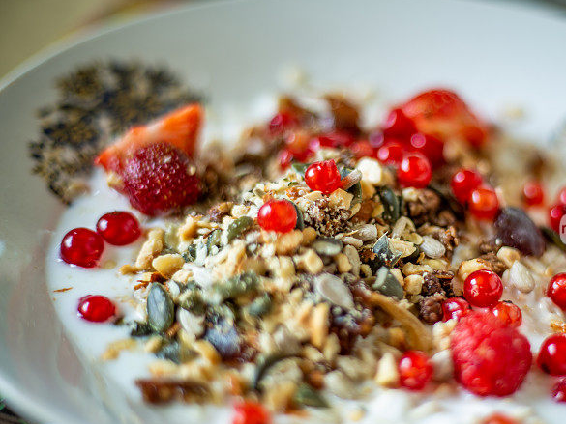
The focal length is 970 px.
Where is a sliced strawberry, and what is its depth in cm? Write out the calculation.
Location: (156, 132)
Endpoints: (95, 161), (203, 117)
Apparent size = sqrt((203 - 95)^2 + (161 - 117)^2) = 117 px
Real size ≈ 3.0 cm
Distance = focal length * real size / apparent size = 970 * 3.0 / 117 = 24.9 cm
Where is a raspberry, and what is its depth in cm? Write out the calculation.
Location: (489, 354)
Endpoints: (462, 317), (515, 391)
Apparent size = sqrt((515 - 462)^2 + (391 - 317)^2) = 91 px
Real size ≈ 1.9 cm
Distance = focal length * real size / apparent size = 970 * 1.9 / 91 = 20.3 cm
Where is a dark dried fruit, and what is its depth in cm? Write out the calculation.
Location: (519, 232)
Endpoints: (500, 213), (542, 253)
Apparent size = sqrt((542 - 500)^2 + (253 - 213)^2) = 58 px
Real size ≈ 1.4 cm
Distance = focal length * real size / apparent size = 970 * 1.4 / 58 = 23.4 cm
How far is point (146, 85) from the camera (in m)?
0.277
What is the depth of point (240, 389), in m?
0.195
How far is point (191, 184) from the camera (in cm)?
23.8
